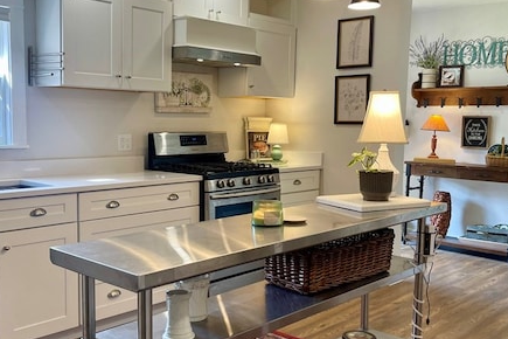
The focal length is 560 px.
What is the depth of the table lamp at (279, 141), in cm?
495.3
